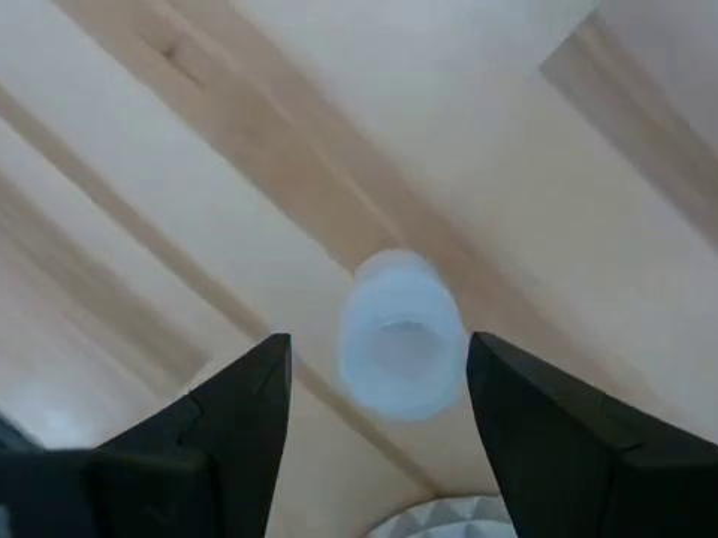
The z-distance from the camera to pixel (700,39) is 15.1 centimeters.
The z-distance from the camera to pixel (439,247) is 16.6 centimeters.
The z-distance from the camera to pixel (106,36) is 15.2 centimeters.
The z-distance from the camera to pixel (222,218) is 16.5 centimeters.
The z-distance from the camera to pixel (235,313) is 17.2 centimeters.
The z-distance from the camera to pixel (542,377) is 8.3 centimeters.
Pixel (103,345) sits 17.5 centimeters from the camera.
